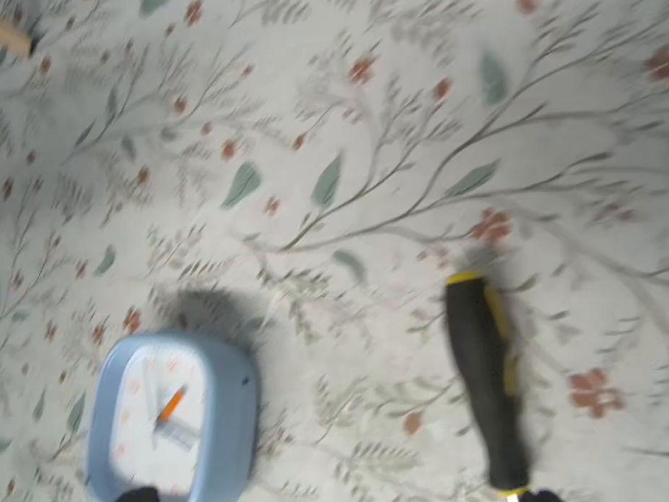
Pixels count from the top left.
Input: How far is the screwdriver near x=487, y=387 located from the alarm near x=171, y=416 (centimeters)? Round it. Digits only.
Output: 19
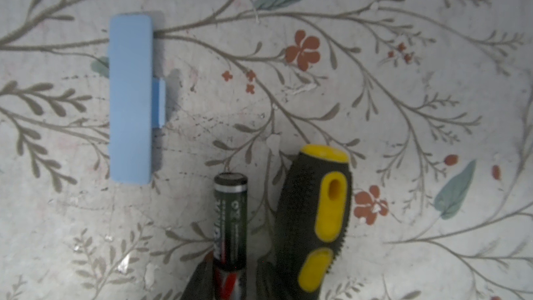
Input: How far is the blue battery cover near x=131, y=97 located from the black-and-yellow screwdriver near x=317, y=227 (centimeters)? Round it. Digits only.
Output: 8
